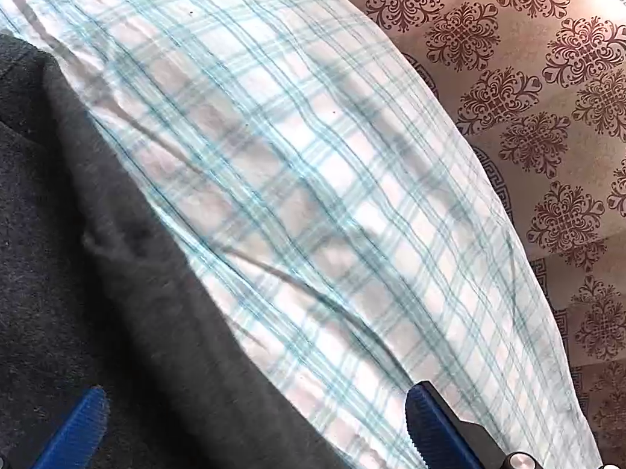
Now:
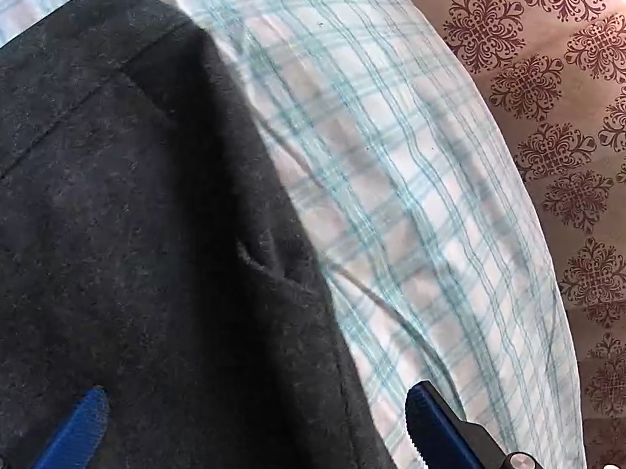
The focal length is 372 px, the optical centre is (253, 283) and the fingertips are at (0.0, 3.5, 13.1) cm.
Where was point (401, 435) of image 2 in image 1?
[332, 413]
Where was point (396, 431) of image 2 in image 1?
[325, 408]
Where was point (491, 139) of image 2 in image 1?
[410, 92]
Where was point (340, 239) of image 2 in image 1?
[228, 221]
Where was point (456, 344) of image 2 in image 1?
[386, 310]
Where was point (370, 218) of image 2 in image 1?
[259, 194]
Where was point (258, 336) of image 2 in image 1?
[117, 316]
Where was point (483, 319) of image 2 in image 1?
[415, 280]
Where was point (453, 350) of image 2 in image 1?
[384, 317]
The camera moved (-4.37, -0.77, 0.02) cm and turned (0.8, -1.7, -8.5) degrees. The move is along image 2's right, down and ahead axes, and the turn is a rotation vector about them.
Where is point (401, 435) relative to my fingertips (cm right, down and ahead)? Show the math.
Same point in image 1: (332, 413)
Lens distortion: too large to triangulate
Estimated depth ~ 17.5 cm
Right of the camera ~ 7.9 cm
Down from the camera ~ 8.1 cm
Offset = (right, down, depth) - fingertips = (7.9, 8.1, 17.5) - (0.0, 3.5, 13.1) = (7.9, 4.6, 4.4) cm
Between the fingers? no
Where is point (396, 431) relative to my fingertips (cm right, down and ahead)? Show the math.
Same point in image 1: (325, 408)
Lens distortion: too large to triangulate
Estimated depth ~ 17.4 cm
Right of the camera ~ 7.5 cm
Down from the camera ~ 7.8 cm
Offset = (right, down, depth) - fingertips = (7.5, 7.8, 17.4) - (0.0, 3.5, 13.1) = (7.5, 4.3, 4.3) cm
Between the fingers? no
